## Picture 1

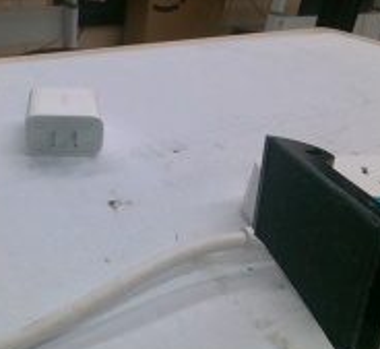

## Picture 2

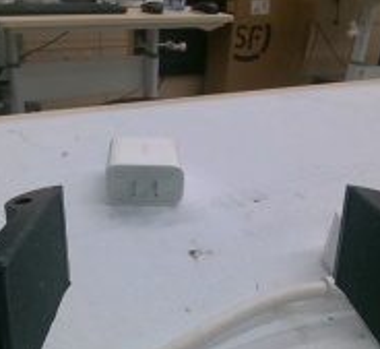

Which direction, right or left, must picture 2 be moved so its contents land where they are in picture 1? left
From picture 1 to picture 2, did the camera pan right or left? left
